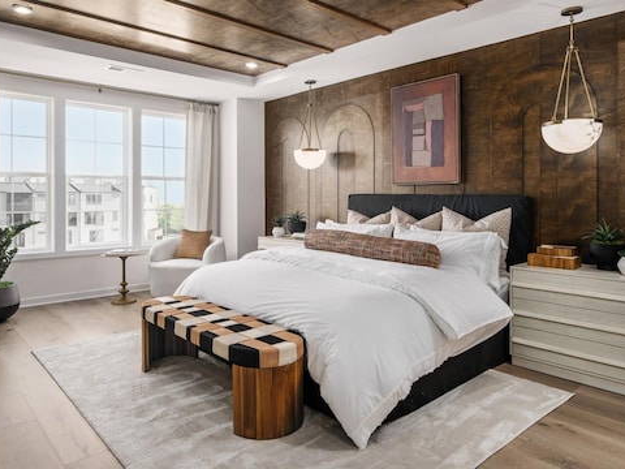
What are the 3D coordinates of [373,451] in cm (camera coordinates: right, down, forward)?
(28, 100, 222)

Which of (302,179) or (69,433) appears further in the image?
(302,179)

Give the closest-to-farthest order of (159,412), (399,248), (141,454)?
(141,454) → (159,412) → (399,248)

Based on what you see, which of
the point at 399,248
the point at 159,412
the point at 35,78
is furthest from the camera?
the point at 35,78

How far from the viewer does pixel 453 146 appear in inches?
165

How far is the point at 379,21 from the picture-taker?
3.65 metres

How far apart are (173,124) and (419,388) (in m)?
4.88

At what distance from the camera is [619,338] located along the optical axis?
9.61 feet

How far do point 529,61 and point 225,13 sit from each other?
235cm

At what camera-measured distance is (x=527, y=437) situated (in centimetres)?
239

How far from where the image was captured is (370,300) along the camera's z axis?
8.47 ft

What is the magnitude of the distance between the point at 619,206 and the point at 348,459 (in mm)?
2576

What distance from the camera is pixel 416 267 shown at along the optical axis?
3188 mm

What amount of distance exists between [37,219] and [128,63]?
2.11 meters

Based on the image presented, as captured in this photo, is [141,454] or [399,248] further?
[399,248]

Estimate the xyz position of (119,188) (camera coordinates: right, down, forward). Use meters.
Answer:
(-2.39, -0.57, 5.81)

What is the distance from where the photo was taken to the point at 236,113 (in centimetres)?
602

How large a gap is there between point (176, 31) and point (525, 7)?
264 cm

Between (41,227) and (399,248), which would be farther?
(41,227)

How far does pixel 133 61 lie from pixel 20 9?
1.14 m

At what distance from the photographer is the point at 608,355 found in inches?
117

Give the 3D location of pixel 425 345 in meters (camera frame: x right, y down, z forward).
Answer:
(0.60, 0.60, 2.58)

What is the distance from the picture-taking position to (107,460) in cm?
213
